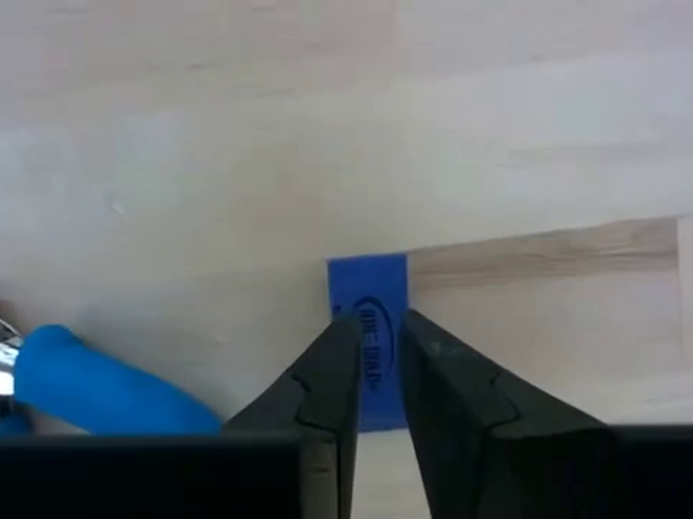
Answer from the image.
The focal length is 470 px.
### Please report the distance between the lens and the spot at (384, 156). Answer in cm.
11.9 cm.

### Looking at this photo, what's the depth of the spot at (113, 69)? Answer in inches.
4.6 in.

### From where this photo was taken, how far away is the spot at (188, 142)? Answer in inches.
4.7 in.

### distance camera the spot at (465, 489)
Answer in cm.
6.9 cm.

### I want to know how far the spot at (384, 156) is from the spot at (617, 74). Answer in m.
0.060 m.

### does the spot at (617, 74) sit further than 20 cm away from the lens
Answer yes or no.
No.

